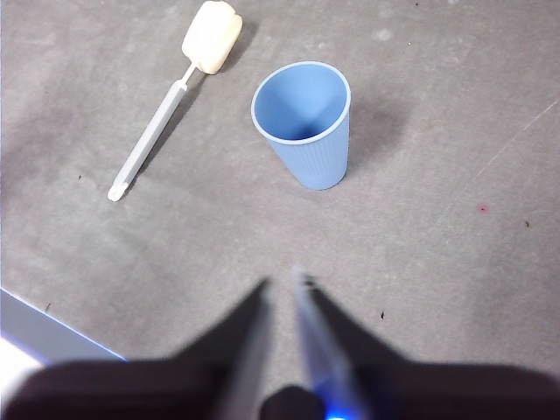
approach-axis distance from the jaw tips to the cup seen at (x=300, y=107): 276 mm
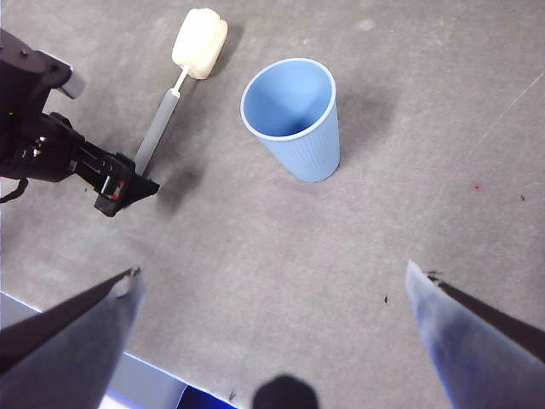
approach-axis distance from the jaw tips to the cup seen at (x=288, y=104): 275 mm
